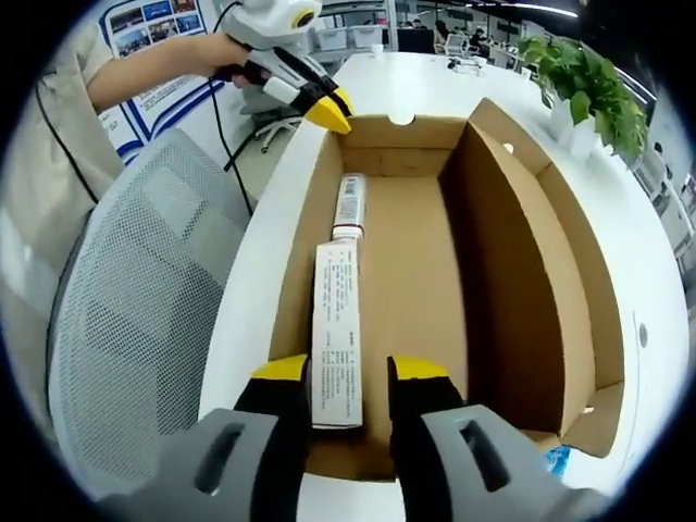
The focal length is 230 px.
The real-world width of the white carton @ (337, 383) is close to twenty-six millimetres.
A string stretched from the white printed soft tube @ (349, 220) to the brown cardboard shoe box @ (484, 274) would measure one hundred thirty-three millimetres.
